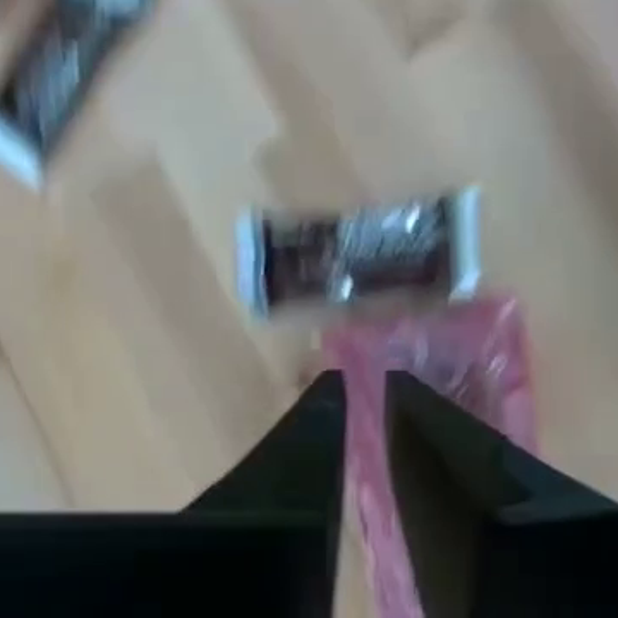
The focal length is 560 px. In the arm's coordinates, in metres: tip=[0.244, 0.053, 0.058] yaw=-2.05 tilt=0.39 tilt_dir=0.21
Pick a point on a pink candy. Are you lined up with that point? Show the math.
Pink candy: pixel (438, 371)
Going straight down, the gripper lands at: (412, 354)
Gap right in the picture ~ 0.008 m
Gap up in the picture ~ -0.005 m
Picture right, in the arm's axes = (cos(yaw), sin(yaw)) = (cos(-2.05), sin(-2.05)) = (-0.461, -0.887)
Picture up, in the arm's axes = (-sin(yaw), cos(yaw)) = (0.887, -0.461)
Move = gap right * picture right + gap up * picture up = 0.008 * (-0.461, -0.887) + (-0.005) * (0.887, -0.461) = (-0.008, -0.005) m
Goal = tip + move = (0.244, 0.053) + (-0.008, -0.005) = (0.236, 0.048) m
Distance to move = sqrt((-0.008)**2 + (-0.005)**2) = 0.009 m
Lined up (within 0.02 m)? 0.009 < 0.02, so yes
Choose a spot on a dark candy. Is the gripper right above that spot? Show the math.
Dark candy: pixel (361, 254)
Going straight down, the gripper lands at: (412, 354)
Gap right in the picture ~ -0.016 m
Gap up in the picture ~ 0.030 m
Picture right, in the arm's axes = (cos(yaw), sin(yaw)) = (cos(-2.05), sin(-2.05)) = (-0.461, -0.887)
Picture up, in the arm's axes = (-sin(yaw), cos(yaw)) = (0.887, -0.461)
Move = gap right * picture right + gap up * picture up = -0.016 * (-0.461, -0.887) + 0.030 * (0.887, -0.461) = (0.034, 0.000) m
Goal = tip + move = (0.244, 0.053) + (0.034, 0.000) = (0.278, 0.053) m
Distance to move = sqrt(0.034**2 + 0.000**2) = 0.034 m
Lined up (within 0.02 m)? 0.034 >= 0.02, so no
